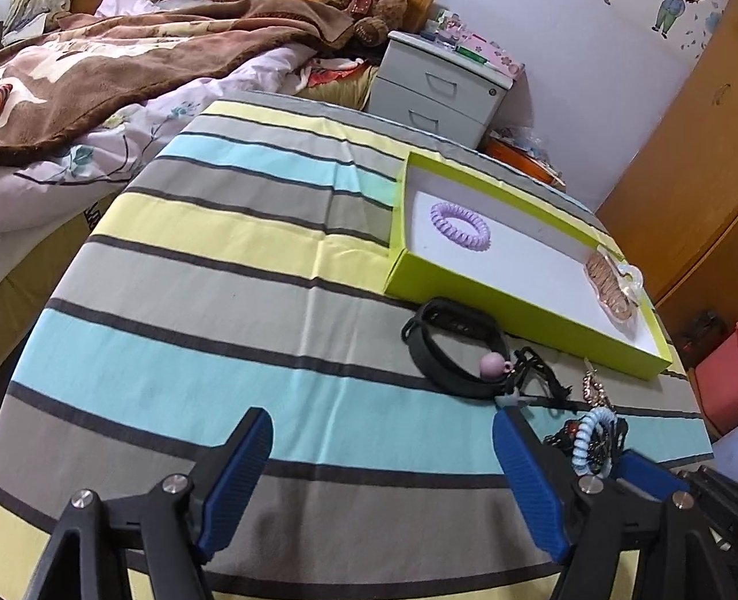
Which is closer to the camera if you compare pixel [427, 542] and pixel [661, 172]?
=> Pixel [427, 542]
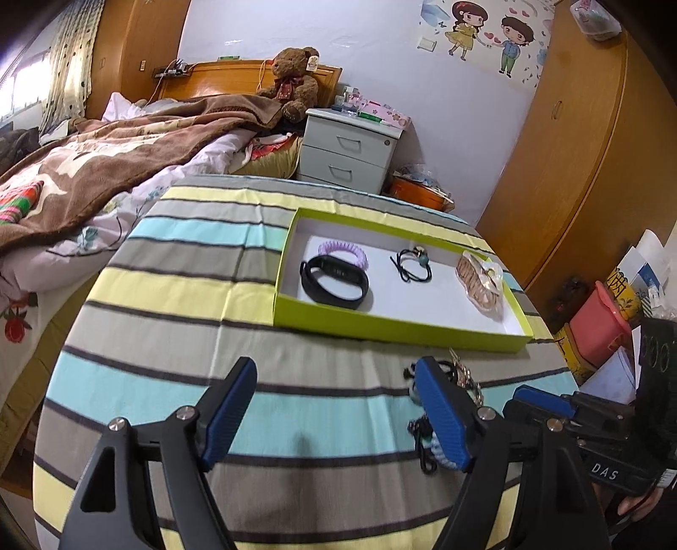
Which is closer to the camera if you compare pixel [193, 291] and pixel [381, 296]?
=> Pixel [193, 291]
